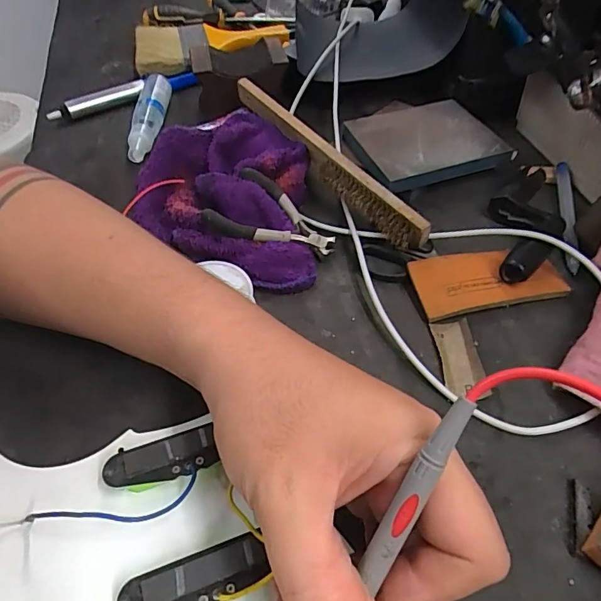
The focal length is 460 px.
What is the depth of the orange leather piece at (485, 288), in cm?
32.6
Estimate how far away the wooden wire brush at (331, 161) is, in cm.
38.2
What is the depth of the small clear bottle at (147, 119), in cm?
46.8
